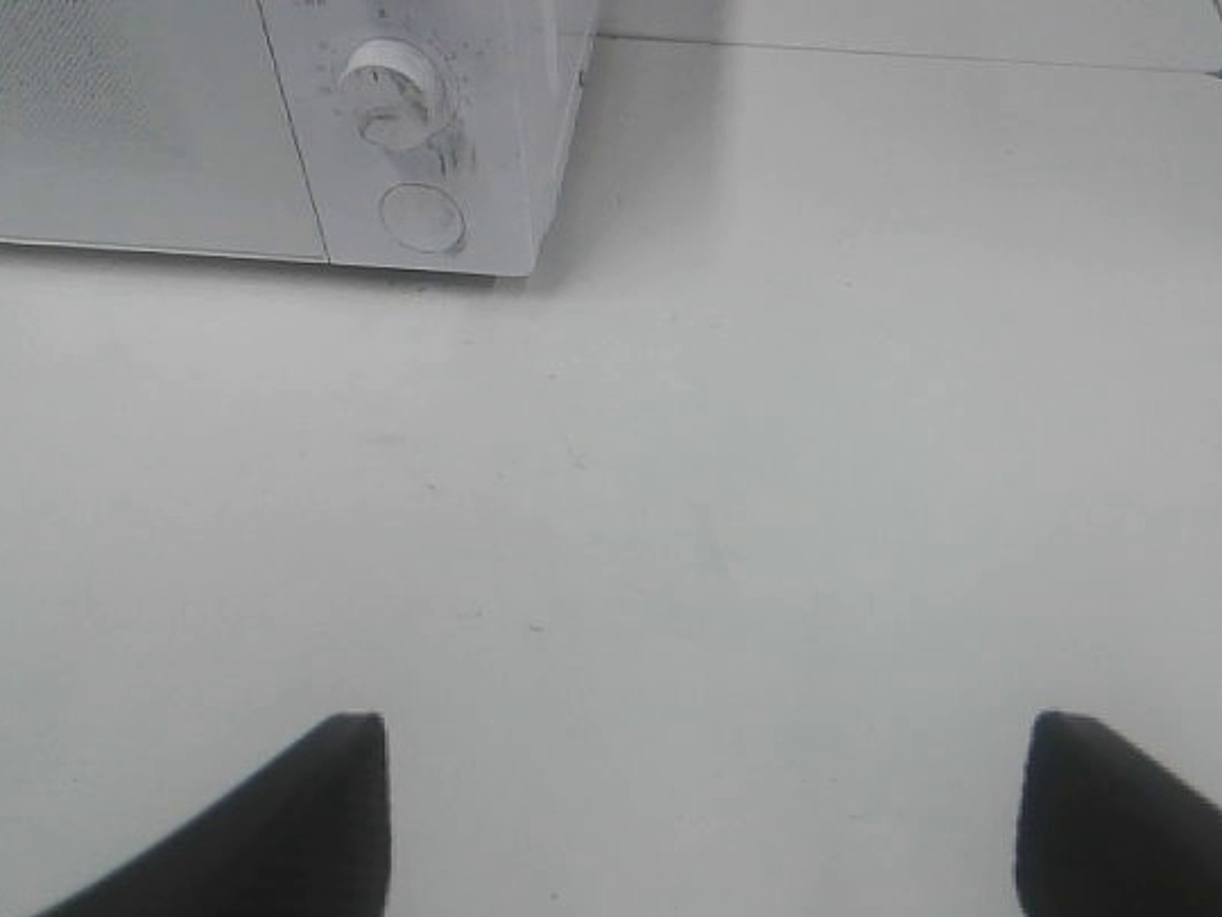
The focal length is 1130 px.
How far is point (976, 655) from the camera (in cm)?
41.5
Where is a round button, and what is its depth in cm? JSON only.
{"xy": [422, 216], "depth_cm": 49.4}
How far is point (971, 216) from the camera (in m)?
0.589
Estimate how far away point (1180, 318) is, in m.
0.544
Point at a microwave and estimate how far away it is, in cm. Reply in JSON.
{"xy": [381, 134], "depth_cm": 44.5}
